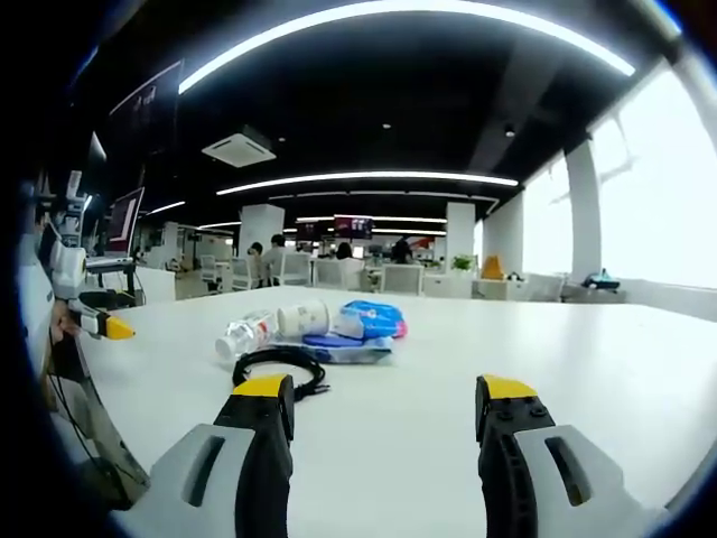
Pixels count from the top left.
Would you say the spot at pixel (x=387, y=92) or the spot at pixel (x=396, y=298) is farther from the camera?

spot at pixel (x=387, y=92)

Report the depth value at the spot at pixel (x=489, y=176). Use m. A rough figure will do.

4.5

Is the spot at pixel (x=560, y=157) less than 6 meters from the camera? Return a boolean.

true

Estimate the camera's range to the spot at pixel (x=560, y=257). Use m. A rough figure will do.

3.1

Give the depth of the spot at pixel (x=497, y=189) relative to the camera. Use m. A rough figure will do.

5.1

